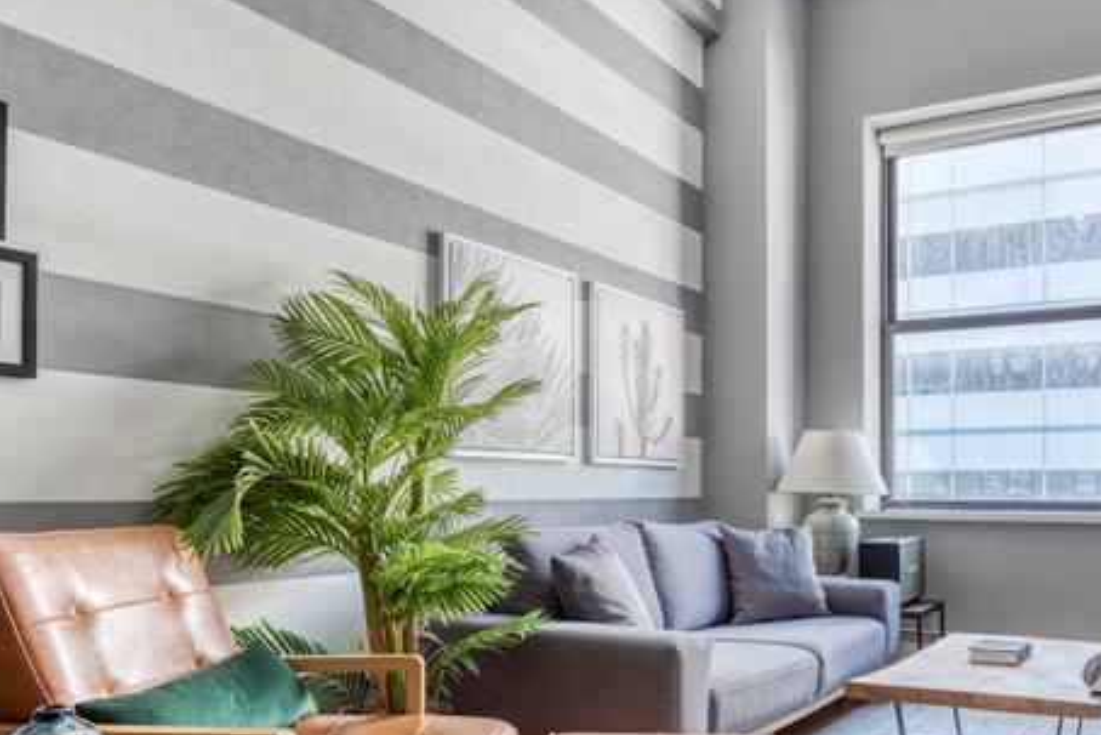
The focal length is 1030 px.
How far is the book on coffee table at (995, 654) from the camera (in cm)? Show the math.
Endpoints: (967, 649), (1031, 654)
Real size ≈ 20.2 cm
Size in pixels = √((1031 - 967)² + (654 - 649)²) = 64 px
Distance = focal length × real size / size in pixels = 1030 × 20.2 / 64 = 325.1 cm
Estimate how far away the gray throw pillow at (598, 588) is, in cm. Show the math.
Endpoints: (594, 537), (641, 628)
Real size ≈ 32.2 cm
Size in pixels = √((641 - 594)² + (628 - 537)²) = 102 px
Distance = focal length × real size / size in pixels = 1030 × 32.2 / 102 = 325.2 cm
